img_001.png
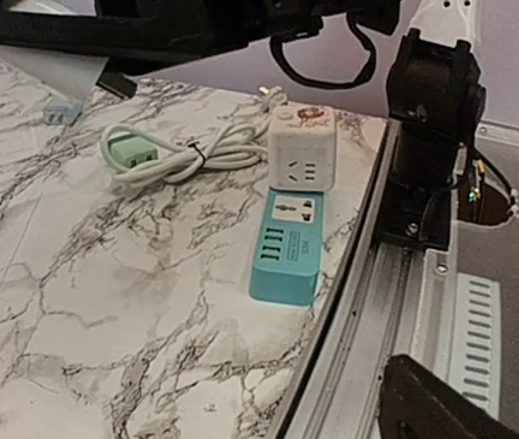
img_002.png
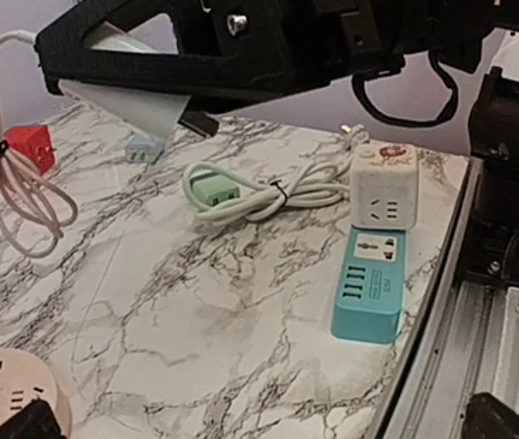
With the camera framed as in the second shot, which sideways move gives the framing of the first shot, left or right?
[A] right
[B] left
[A] right
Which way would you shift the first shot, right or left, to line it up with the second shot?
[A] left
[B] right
[B] right
